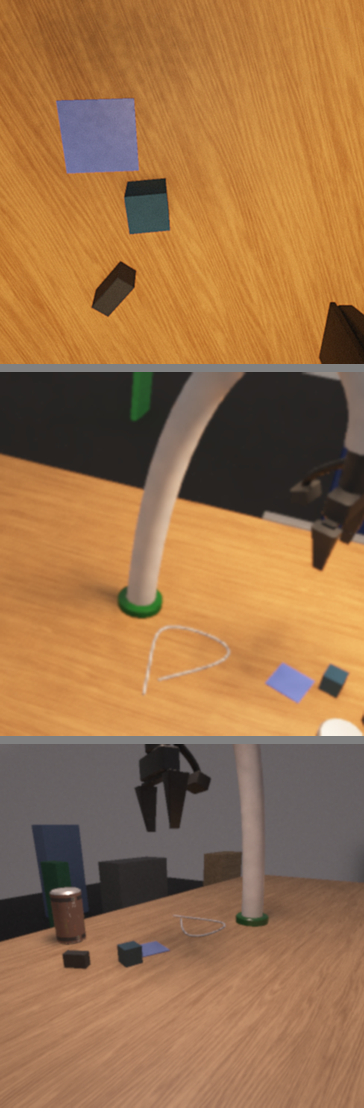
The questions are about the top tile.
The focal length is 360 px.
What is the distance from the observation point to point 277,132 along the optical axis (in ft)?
1.078

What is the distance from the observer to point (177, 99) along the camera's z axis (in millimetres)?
312

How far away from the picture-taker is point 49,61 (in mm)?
295

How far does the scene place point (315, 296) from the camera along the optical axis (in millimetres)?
402

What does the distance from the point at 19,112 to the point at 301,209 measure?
277 mm

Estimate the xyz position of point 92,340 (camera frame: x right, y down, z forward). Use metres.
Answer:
(-0.101, 0.179, 0.406)

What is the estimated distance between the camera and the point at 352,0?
29.1cm

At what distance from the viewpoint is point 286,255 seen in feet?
1.243

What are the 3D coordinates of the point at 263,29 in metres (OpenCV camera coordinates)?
(0.067, -0.125, 0.295)

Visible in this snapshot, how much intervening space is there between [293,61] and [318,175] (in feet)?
0.362

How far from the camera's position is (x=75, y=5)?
28.1cm

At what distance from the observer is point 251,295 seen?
396 mm

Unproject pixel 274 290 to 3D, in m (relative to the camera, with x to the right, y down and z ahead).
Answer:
(0.101, 0.119, 0.395)

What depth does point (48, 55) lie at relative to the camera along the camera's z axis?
0.962 feet
